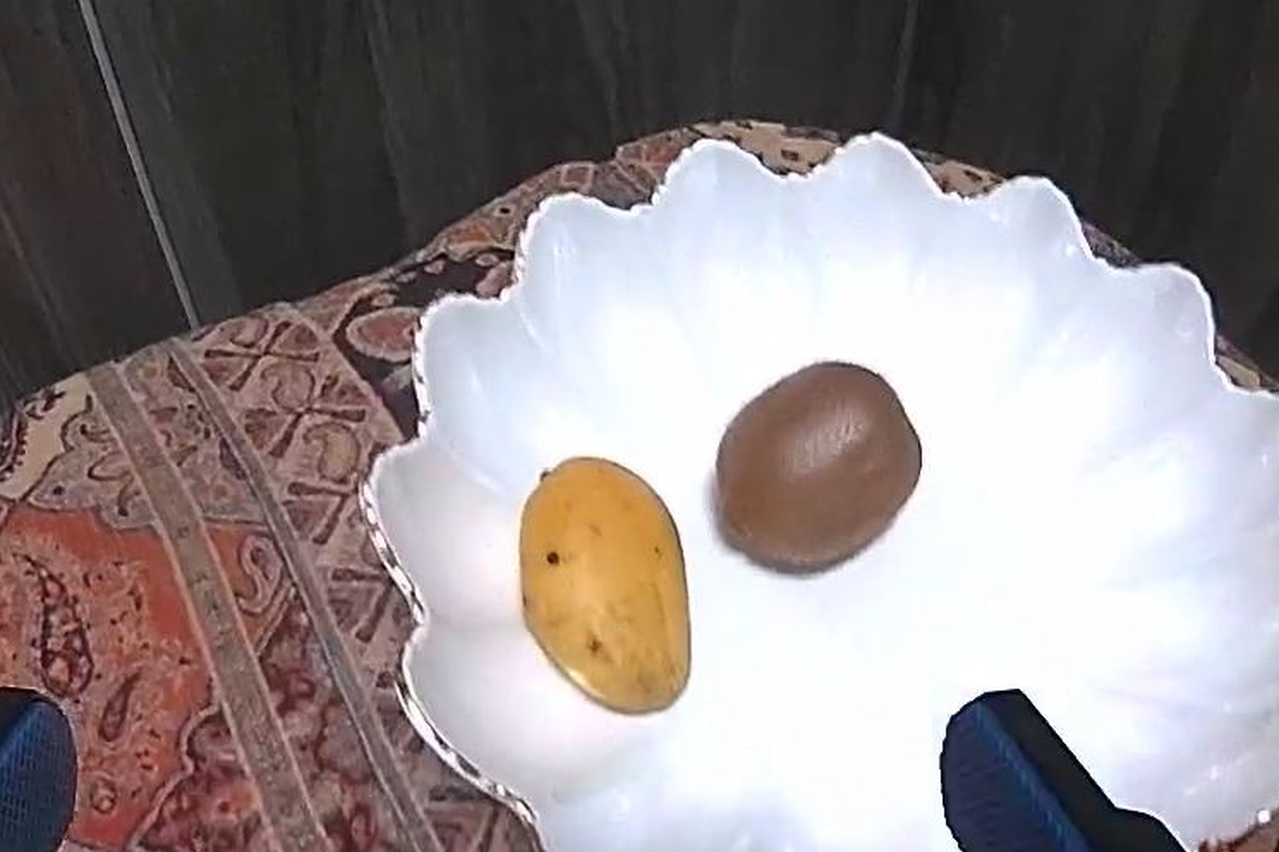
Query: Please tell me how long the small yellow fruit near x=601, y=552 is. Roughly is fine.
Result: 71 mm
